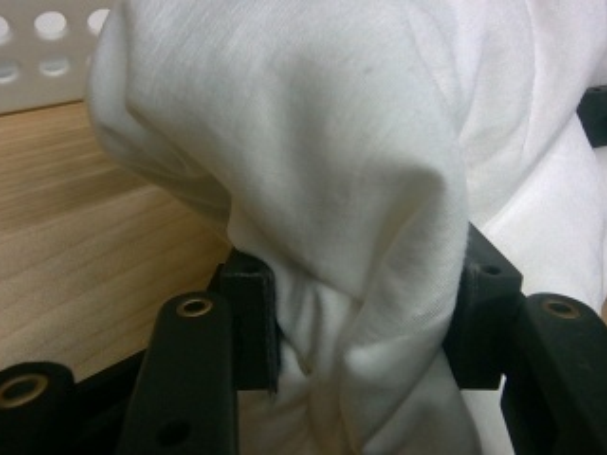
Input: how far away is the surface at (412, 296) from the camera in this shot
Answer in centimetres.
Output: Around 7.0 cm
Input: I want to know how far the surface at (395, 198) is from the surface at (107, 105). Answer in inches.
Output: Around 2.1 in
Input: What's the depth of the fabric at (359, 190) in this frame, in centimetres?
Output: Around 6.9 cm
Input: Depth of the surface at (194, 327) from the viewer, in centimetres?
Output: Around 6.7 cm
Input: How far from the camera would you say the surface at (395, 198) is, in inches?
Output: Around 2.7 in
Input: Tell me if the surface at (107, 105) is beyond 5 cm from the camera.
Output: Yes
